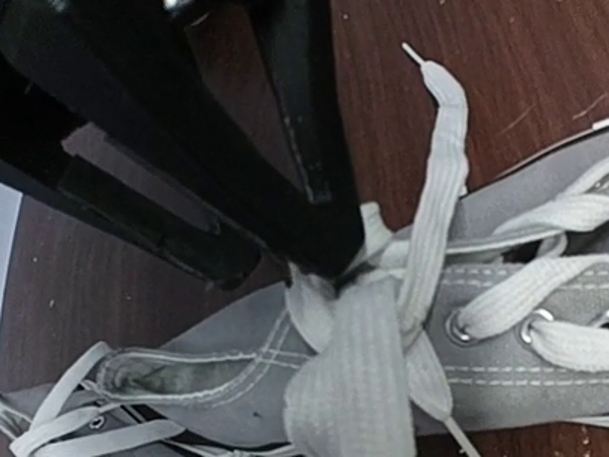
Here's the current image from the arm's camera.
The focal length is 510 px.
What distance is the spot at pixel (453,393) from the camera at?
A. 6 centimetres
B. 11 centimetres
C. 21 centimetres
D. 3 centimetres
B
What distance is the spot at pixel (83,268) from the camera at?
A. 78 centimetres
B. 37 centimetres
C. 166 centimetres
D. 351 centimetres
B
What distance is the spot at pixel (266,119) from the camera at?
A. 14 centimetres
B. 27 centimetres
B
What distance is the spot at pixel (69,357) from the camera at?
A. 22 centimetres
B. 35 centimetres
C. 14 centimetres
D. 9 centimetres
B
What distance is the spot at pixel (382,293) from the camera at?
A. 10 centimetres
B. 17 centimetres
C. 27 centimetres
D. 6 centimetres
A
What distance is the spot at pixel (148,447) from the camera at?
A. 9 centimetres
B. 19 centimetres
B
What is the depth value of the spot at pixel (364,77)?
A. 24 centimetres
B. 15 centimetres
A
